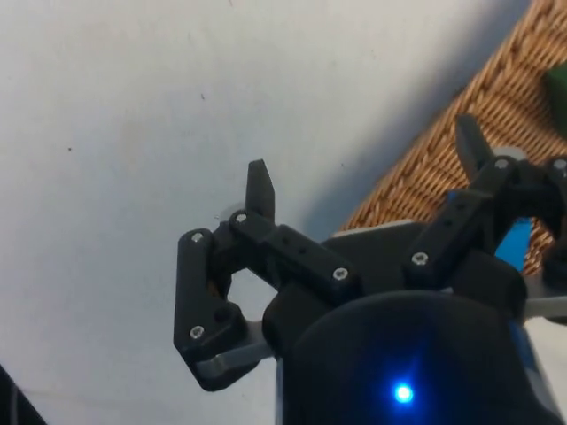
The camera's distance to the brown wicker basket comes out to 15.5 inches.
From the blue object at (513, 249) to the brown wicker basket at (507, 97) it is 4.4 inches.
